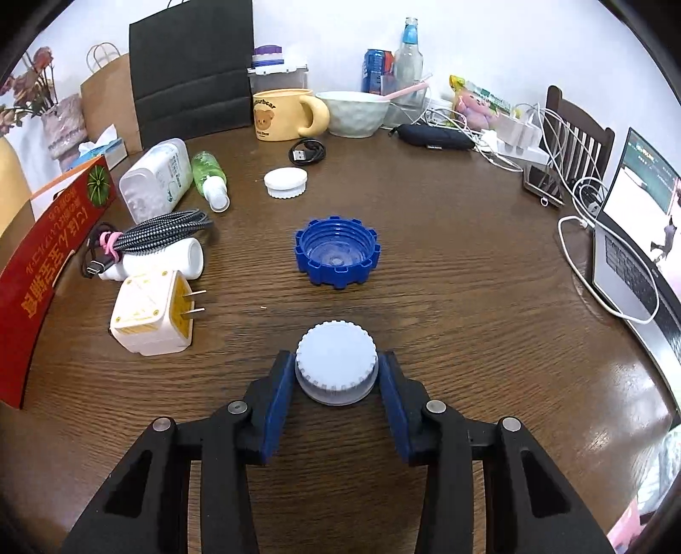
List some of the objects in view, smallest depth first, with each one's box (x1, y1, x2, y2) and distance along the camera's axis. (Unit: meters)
1. white power adapter: [110, 270, 206, 356], 0.108 m
2. blue plastic cap: [295, 216, 381, 289], 0.159 m
3. clear plastic bottle: [191, 151, 230, 212], 0.206 m
4. yellow bear mug: [253, 89, 330, 141], 0.310 m
5. white bowl: [316, 91, 390, 138], 0.315 m
6. black pouch: [389, 124, 475, 150], 0.337 m
7. white power adapter: [495, 114, 549, 167], 0.361 m

